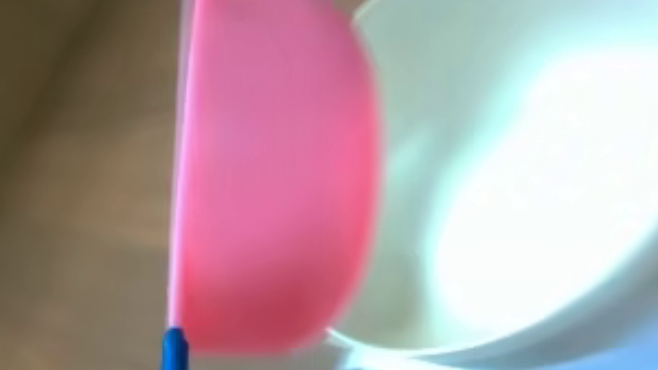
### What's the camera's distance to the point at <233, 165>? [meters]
0.105 meters from the camera.

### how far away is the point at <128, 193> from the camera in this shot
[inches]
It's 24.0 inches away.

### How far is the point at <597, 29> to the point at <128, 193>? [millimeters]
roughly 430 millimeters

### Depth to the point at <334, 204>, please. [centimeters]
It's about 11.2 centimeters away.

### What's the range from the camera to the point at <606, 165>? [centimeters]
Roughly 28.0 centimeters.

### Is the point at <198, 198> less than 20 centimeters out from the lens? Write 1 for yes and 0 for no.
1

